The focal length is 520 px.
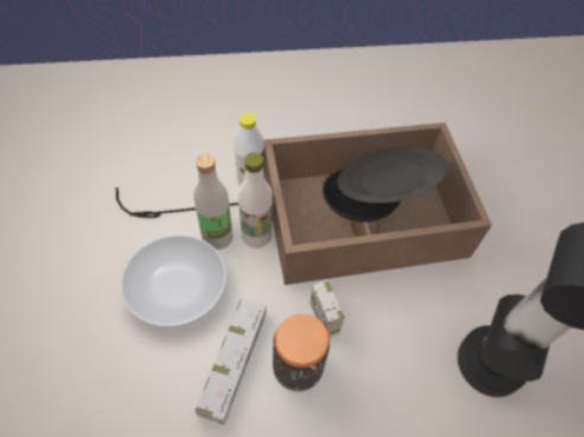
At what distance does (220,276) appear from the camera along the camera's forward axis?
3.102 ft

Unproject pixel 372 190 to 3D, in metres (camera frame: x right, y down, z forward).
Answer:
(0.149, -0.053, 0.949)

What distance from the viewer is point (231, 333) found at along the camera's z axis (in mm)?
876

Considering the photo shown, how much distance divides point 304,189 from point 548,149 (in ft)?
1.956

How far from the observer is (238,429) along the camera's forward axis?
0.826m

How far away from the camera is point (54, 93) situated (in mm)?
1228

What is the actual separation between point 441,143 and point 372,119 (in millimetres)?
219

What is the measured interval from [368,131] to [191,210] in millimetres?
391

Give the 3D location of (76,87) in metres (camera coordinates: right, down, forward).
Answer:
(-0.503, -0.306, 1.242)

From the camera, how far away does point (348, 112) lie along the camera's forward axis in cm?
123.4

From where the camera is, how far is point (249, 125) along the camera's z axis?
949mm

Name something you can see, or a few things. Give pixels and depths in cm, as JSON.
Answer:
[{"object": "plate", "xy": [392, 174], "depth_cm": 97.7}, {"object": "jar", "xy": [300, 352], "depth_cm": 76.0}, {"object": "box", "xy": [231, 362], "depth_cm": 84.9}, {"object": "bottle", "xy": [255, 204], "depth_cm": 89.6}]

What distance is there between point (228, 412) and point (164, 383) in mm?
121

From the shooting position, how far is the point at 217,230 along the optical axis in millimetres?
953

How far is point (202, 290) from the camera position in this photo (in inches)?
37.61
